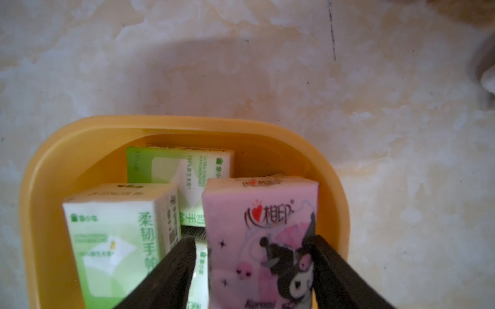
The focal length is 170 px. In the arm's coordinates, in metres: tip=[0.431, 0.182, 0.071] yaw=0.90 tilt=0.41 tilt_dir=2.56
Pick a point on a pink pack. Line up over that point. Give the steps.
Pink pack: at (257, 213)
Going straight down, the gripper lands at: (249, 251)
Gap right in the image ≈ 0.004 m
Gap up in the image ≈ 0.027 m
Image right, in the arm's axes = (cos(yaw), sin(yaw)) = (cos(0.90), sin(0.90)) = (0.622, 0.783)
Image up, in the arm's axes = (-sin(yaw), cos(yaw)) = (-0.783, 0.622)
Move = gap right × image right + gap up × image up = 0.004 × (0.622, 0.783) + 0.027 × (-0.783, 0.622) = (-0.019, 0.020) m
Target = tip + move = (0.431, 0.182) + (-0.019, 0.020) = (0.412, 0.202) m
Length of the move = √((-0.019)² + 0.020²) = 0.028 m
Lined up already (within 0.02 m)? 0.028 ≥ 0.02, so no
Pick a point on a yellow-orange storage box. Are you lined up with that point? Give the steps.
Yellow-orange storage box: at (48, 166)
Going straight down, the gripper lands at: (249, 251)
Gap right in the image ≈ -0.107 m
Gap up in the image ≈ 0.044 m
Image right, in the arm's axes = (cos(yaw), sin(yaw)) = (cos(0.90), sin(0.90)) = (0.622, 0.783)
Image up, in the arm's axes = (-sin(yaw), cos(yaw)) = (-0.783, 0.622)
Move = gap right × image right + gap up × image up = -0.107 × (0.622, 0.783) + 0.044 × (-0.783, 0.622) = (-0.101, -0.056) m
Target = tip + move = (0.431, 0.182) + (-0.101, -0.056) = (0.330, 0.126) m
Length of the move = √((-0.101)² + (-0.056)²) = 0.115 m
Lined up (within 0.02 m)? 0.115 ≥ 0.02, so no
